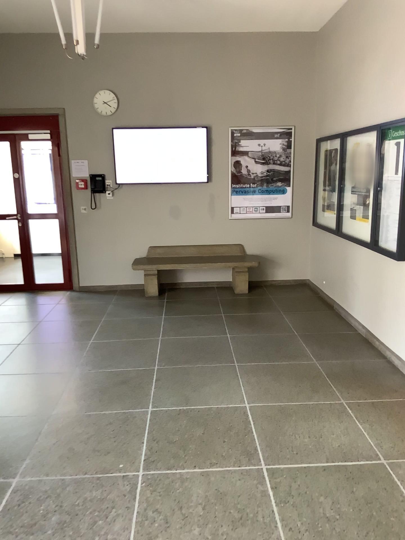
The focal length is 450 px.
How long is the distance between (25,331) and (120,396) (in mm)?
1896

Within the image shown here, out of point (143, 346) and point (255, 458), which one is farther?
point (143, 346)

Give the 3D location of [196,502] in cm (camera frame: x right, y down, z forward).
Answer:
(-3, 120, 227)

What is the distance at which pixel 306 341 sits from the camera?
14.1 ft

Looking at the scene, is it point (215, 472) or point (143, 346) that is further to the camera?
point (143, 346)

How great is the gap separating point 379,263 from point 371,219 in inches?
17.1

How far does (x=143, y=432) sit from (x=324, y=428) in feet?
3.80

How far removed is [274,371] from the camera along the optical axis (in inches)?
145

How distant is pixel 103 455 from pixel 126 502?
43cm

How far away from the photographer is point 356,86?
443cm

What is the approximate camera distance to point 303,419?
9.77 ft

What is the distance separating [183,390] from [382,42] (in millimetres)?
3400

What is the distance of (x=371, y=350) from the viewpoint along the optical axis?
410 cm

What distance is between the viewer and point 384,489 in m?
2.34

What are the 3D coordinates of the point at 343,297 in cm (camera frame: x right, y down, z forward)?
(154, 36, 488)

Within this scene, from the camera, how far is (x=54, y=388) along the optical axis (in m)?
3.50

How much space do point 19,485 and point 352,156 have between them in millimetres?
3980

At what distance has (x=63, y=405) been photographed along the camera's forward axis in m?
3.25

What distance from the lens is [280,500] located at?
2.27m

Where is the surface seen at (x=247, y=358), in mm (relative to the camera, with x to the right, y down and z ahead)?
(395, 827, 3951)
